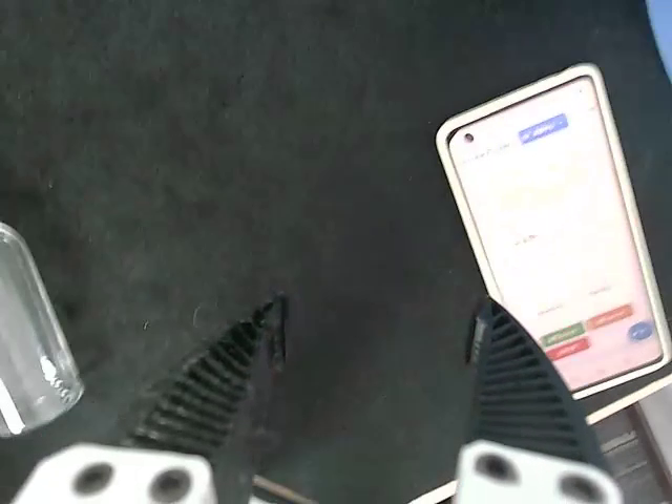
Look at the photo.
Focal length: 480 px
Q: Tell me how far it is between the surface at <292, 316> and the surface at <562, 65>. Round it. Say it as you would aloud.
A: seventeen centimetres
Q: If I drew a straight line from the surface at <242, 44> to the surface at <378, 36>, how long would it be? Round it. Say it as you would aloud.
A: six centimetres
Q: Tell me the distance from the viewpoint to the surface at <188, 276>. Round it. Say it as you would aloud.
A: twenty-four centimetres
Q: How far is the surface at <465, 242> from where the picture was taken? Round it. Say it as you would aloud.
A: twenty-three centimetres
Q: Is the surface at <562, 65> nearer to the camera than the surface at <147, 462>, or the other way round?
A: the surface at <147, 462>
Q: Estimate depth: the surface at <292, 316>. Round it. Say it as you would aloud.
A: twenty-four centimetres
